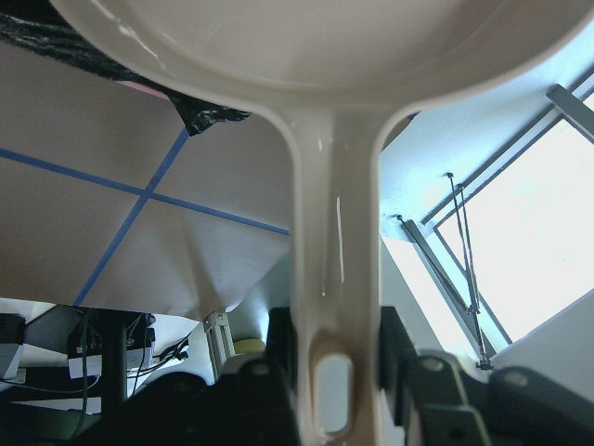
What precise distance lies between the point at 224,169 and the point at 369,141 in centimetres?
38.3

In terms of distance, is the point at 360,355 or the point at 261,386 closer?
the point at 261,386

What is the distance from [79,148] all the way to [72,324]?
43.6 cm

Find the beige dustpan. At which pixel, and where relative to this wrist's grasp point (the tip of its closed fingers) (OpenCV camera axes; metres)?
[325,46], offset (-0.002, -0.116, 0.033)

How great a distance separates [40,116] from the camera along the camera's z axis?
1.310ft

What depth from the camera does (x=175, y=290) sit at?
0.653 meters

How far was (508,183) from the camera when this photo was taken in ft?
6.721

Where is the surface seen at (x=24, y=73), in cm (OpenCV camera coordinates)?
(-23.9, -12.6, 36.8)

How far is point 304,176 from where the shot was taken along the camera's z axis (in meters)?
0.148

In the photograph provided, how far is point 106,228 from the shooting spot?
0.523 metres

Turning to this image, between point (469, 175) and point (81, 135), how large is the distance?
1858 mm

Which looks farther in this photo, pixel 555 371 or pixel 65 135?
pixel 555 371

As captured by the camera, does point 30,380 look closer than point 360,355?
No

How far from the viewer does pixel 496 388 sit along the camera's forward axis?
103mm

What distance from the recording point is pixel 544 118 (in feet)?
6.099

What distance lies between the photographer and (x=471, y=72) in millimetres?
169

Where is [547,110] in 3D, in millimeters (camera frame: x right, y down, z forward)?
(1025, -473, 1830)

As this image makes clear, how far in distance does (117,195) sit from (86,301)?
0.688 feet
